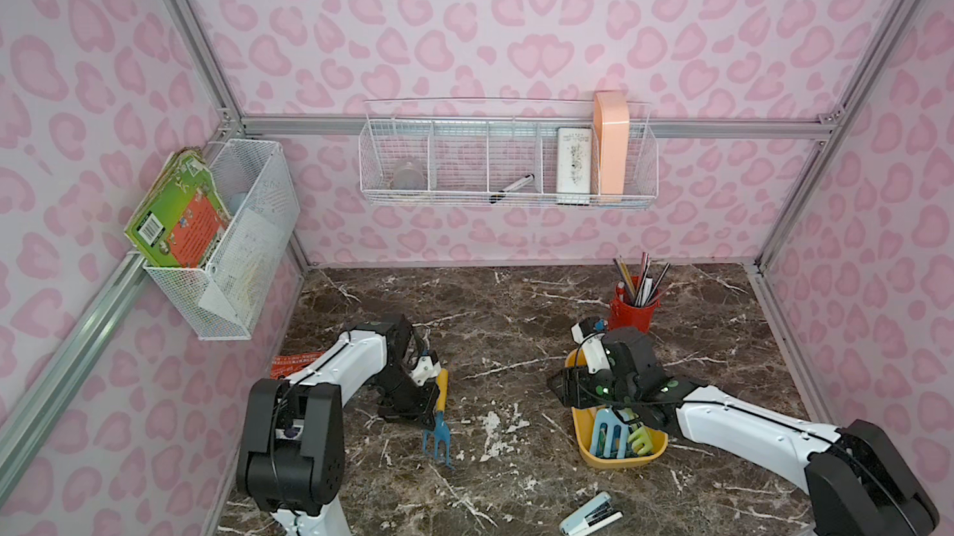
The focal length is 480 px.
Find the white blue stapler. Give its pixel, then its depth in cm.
(592, 518), 81.9 cm
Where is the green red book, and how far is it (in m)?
(182, 220), 0.734 m
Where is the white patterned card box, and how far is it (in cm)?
(574, 145), 93.2 cm
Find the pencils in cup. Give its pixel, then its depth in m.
(642, 290), 1.047 m
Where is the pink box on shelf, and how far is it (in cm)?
(612, 110), 83.1 cm
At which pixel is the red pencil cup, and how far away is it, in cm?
(643, 315), 105.0 cm
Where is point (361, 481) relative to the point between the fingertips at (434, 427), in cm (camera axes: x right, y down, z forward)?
-13.0, 9.4, -2.3
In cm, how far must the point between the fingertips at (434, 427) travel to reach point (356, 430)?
16.7
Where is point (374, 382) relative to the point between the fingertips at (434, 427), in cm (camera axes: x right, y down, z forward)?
-7.5, -10.6, -13.6
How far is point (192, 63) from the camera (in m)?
0.849
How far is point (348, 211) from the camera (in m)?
1.153
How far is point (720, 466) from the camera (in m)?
0.900
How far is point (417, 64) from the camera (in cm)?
90.2
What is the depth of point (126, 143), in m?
0.716
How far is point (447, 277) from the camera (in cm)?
121.4
